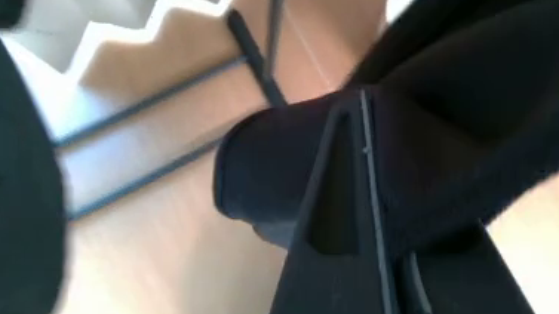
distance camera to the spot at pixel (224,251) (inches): 44.5
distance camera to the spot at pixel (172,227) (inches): 44.6
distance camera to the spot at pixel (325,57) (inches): 47.1
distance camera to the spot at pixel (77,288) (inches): 43.6
